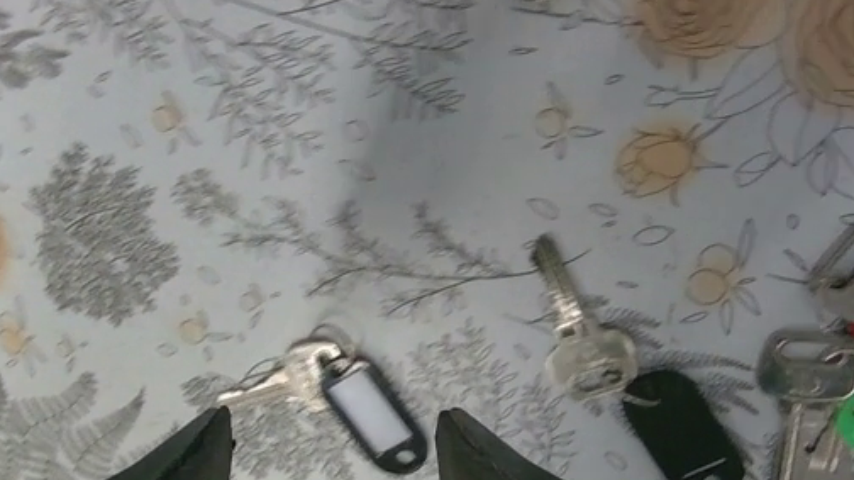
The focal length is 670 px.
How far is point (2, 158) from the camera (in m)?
0.231
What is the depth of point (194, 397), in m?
0.245
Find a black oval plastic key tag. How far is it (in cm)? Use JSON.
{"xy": [668, 414], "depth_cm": 19.8}
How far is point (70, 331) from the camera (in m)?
0.250
